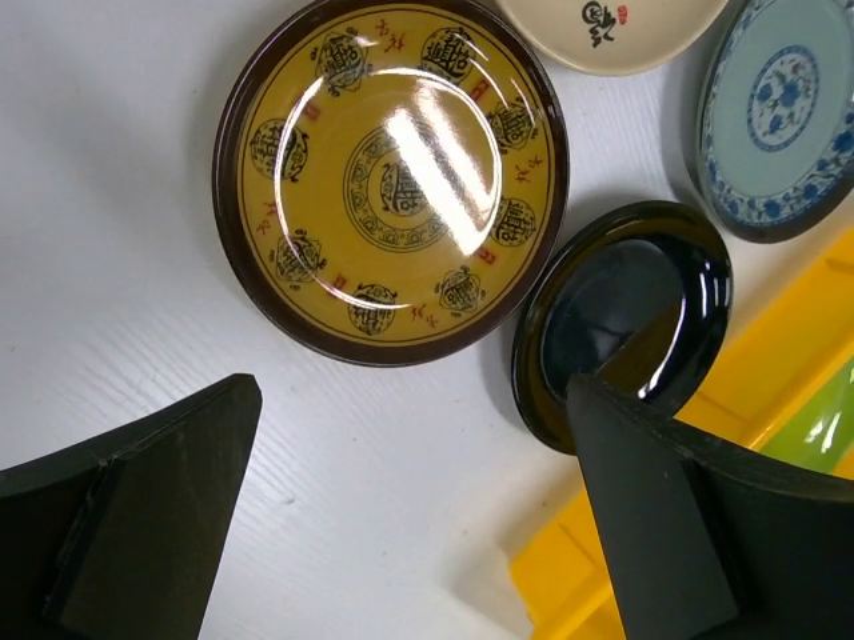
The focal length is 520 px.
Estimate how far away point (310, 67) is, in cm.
18.9
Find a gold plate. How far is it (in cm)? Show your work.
Location: (392, 154)
Edges: (214, 182), (567, 182)
Size in the image = 567 − 214 = 353 px
Actual size ≈ 15.0 cm
Depth = focal length × actual size / size in the image = 520 × 15.0 / 353 = 22.1 cm
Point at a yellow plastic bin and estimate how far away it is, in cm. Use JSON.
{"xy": [771, 376], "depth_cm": 31.1}
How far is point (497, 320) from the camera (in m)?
0.251
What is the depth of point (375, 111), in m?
0.208
